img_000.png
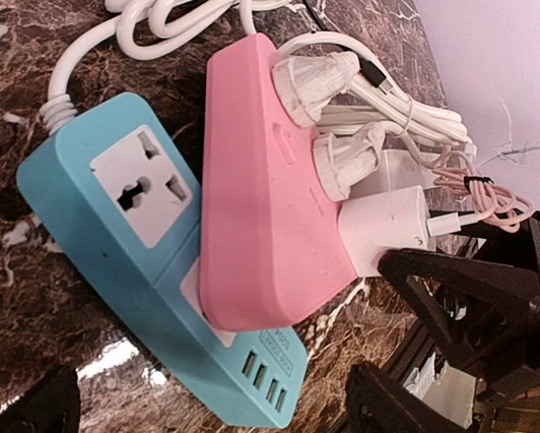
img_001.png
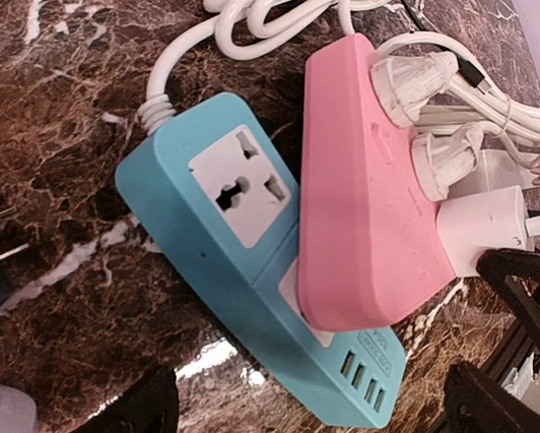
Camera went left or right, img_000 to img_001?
left
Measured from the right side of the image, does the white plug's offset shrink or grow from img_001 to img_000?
grow
